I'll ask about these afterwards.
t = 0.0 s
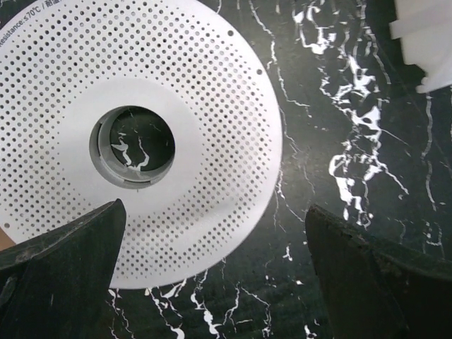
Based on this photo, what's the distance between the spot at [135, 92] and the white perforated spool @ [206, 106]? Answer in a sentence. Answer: The segment joining the spot at [135, 92] and the white perforated spool @ [206, 106] has a length of 4.5 cm.
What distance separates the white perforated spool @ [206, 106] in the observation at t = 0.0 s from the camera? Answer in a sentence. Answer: The image puts the white perforated spool @ [206, 106] in the observation at t = 0.0 s at a depth of 19.6 cm.
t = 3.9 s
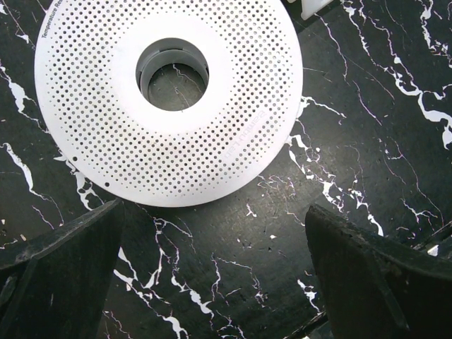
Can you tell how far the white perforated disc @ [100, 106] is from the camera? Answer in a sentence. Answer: From where the picture was taken, the white perforated disc @ [100, 106] is about 22.1 cm away.
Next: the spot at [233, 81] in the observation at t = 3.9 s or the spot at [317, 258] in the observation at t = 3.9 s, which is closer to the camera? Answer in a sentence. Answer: Measured from the camera, the closer of the spot at [233, 81] in the observation at t = 3.9 s and the spot at [317, 258] in the observation at t = 3.9 s is the spot at [317, 258] in the observation at t = 3.9 s.
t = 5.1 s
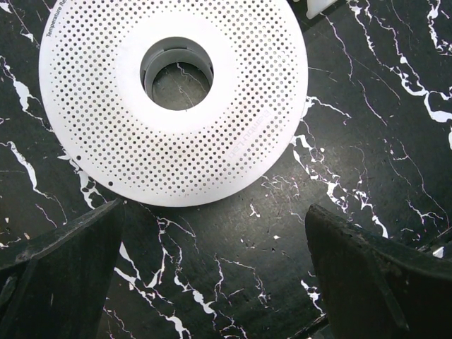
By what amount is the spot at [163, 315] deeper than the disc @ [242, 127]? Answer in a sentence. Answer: The extra depth of the spot at [163, 315] over the disc @ [242, 127] is 6.7 cm.
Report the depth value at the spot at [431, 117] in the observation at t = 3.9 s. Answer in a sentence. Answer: The spot at [431, 117] in the observation at t = 3.9 s has a depth from the camera of 32.0 cm.
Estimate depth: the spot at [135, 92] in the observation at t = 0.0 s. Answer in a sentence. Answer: The camera is separated from the spot at [135, 92] in the observation at t = 0.0 s by 18.9 cm.
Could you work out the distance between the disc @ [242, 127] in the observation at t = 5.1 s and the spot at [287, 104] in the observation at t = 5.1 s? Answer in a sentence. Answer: The spot at [287, 104] in the observation at t = 5.1 s lies at a distance from the disc @ [242, 127] in the observation at t = 5.1 s of about 4.0 cm.
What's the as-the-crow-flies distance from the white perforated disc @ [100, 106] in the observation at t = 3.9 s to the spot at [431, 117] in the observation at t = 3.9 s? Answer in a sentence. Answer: The Euclidean distance from the white perforated disc @ [100, 106] in the observation at t = 3.9 s to the spot at [431, 117] in the observation at t = 3.9 s measures 32.1 cm.
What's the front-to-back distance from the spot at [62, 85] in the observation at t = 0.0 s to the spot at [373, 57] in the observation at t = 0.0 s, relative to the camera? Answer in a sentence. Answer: The camera's distance to the spot at [373, 57] in the observation at t = 0.0 s is greater than its distance to the spot at [62, 85] in the observation at t = 0.0 s by 9.4 cm.
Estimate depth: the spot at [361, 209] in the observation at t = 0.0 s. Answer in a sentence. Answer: The camera is separated from the spot at [361, 209] in the observation at t = 0.0 s by 30.3 cm.
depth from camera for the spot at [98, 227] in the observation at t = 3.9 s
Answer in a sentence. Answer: The scene depth at the spot at [98, 227] in the observation at t = 3.9 s is 11.7 cm.
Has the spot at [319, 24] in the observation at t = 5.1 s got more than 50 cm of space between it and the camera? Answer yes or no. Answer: No
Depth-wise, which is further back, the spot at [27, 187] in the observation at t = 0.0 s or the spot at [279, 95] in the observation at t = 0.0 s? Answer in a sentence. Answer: Comparing the spot at [27, 187] in the observation at t = 0.0 s with the spot at [279, 95] in the observation at t = 0.0 s, the object at greater depth is the spot at [279, 95] in the observation at t = 0.0 s.
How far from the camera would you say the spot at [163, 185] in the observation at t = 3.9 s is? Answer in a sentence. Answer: The spot at [163, 185] in the observation at t = 3.9 s lies at roughly 22.7 cm from the camera.
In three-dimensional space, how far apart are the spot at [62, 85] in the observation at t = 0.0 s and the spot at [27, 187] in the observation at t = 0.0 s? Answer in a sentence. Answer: The spot at [27, 187] in the observation at t = 0.0 s lies at a distance from the spot at [62, 85] in the observation at t = 0.0 s of about 6.8 cm.
